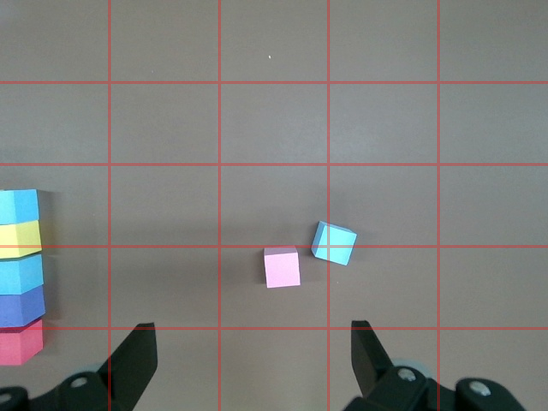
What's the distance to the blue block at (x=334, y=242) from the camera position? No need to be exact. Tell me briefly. Roughly 59 cm from the viewpoint.
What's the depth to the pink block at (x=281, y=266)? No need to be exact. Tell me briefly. The camera is 59 cm from the pink block at (x=281, y=266).
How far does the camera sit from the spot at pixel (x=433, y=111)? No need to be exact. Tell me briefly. I'd estimate 63 cm.
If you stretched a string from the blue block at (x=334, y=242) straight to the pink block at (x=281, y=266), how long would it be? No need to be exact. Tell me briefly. Around 10 cm, point to point.
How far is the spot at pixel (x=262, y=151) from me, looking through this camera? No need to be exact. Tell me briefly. 63 cm.
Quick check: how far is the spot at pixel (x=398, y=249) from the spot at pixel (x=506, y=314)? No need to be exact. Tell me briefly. Around 26 cm, point to point.
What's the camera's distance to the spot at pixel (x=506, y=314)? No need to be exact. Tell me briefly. Roughly 66 cm.
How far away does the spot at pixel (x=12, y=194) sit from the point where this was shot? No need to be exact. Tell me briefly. 58 cm.
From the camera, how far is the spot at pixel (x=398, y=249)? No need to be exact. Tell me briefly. Close to 65 cm.
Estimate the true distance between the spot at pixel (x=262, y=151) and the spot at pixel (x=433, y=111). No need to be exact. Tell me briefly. Straight line: 33 cm.
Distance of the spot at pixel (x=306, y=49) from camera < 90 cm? yes
